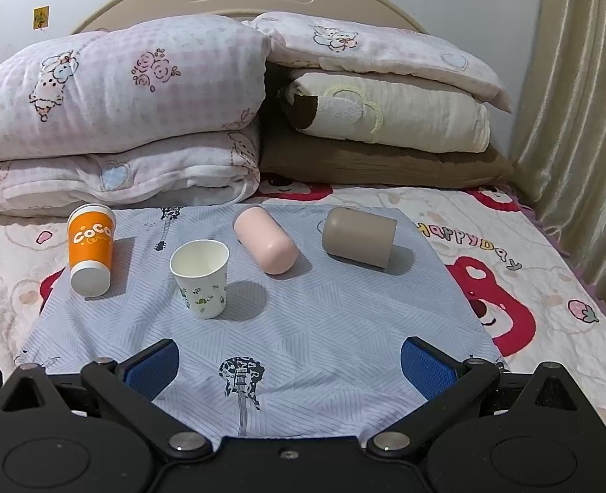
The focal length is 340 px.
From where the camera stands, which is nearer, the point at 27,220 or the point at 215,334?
the point at 215,334

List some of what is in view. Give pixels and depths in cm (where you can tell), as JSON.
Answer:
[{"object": "pink cup", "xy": [267, 241], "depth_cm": 48.2}, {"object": "brown cup", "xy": [359, 238], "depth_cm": 50.0}, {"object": "light blue cloth", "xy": [317, 326], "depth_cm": 42.7}, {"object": "white paper cup", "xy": [202, 278], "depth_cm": 37.1}, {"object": "orange paper cup", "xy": [90, 250], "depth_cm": 41.9}, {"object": "curtain", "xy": [595, 127]}]

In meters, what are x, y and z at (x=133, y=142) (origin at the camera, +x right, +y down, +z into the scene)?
(-0.310, -0.195, 0.566)

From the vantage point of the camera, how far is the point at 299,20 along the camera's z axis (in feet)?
2.262

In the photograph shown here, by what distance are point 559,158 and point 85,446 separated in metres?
1.410

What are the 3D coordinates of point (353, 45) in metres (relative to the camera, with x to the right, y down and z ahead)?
(0.111, -0.427, 0.642)

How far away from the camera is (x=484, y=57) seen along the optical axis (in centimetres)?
105.3

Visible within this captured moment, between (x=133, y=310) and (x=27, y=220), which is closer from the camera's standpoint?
(x=133, y=310)

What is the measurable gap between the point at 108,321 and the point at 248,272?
0.698ft

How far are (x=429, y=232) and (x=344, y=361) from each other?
39.0 centimetres

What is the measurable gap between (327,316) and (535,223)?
688 mm

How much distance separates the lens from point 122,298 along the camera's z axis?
0.433 m

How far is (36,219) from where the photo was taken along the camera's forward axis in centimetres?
57.6

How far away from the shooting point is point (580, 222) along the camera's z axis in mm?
870

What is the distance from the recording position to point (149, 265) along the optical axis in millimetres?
492

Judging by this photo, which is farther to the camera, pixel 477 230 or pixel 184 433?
pixel 477 230

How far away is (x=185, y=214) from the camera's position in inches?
23.50

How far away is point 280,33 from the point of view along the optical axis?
61.6 centimetres
